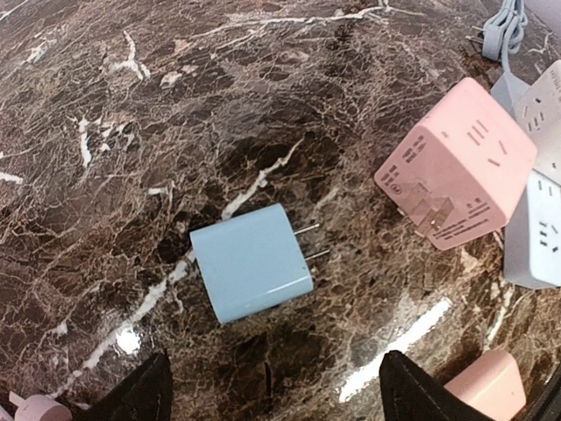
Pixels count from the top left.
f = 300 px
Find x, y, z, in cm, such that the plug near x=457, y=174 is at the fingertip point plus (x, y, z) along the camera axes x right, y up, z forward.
(7.6, 7.0, 1.9)
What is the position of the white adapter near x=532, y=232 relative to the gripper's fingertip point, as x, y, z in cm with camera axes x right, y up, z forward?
(15.3, 4.1, 4.1)
